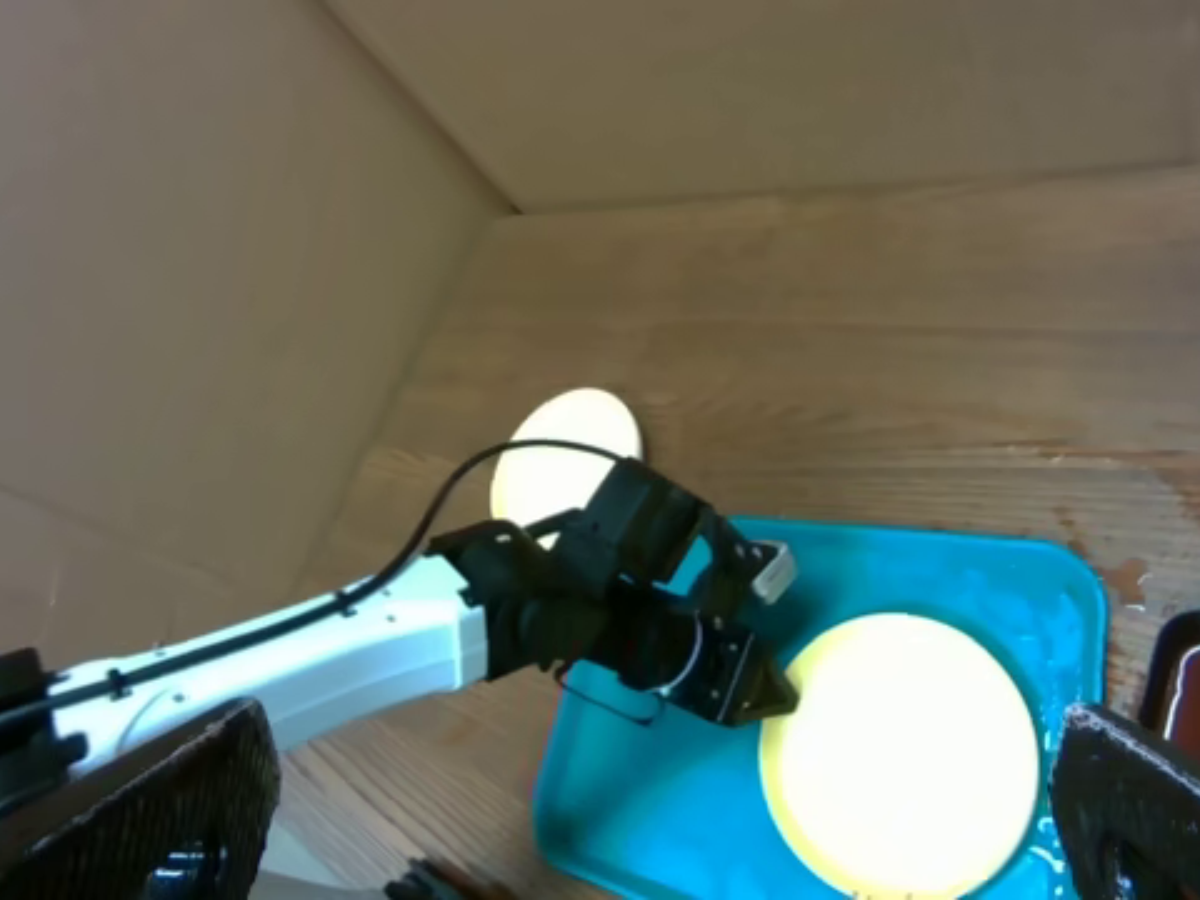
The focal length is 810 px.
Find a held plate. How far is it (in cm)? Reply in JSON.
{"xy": [906, 728], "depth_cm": 55.7}
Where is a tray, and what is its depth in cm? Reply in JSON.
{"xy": [621, 801], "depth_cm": 64.9}
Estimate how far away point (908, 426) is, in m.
0.672
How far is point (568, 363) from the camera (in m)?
0.943
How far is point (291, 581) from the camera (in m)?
1.024
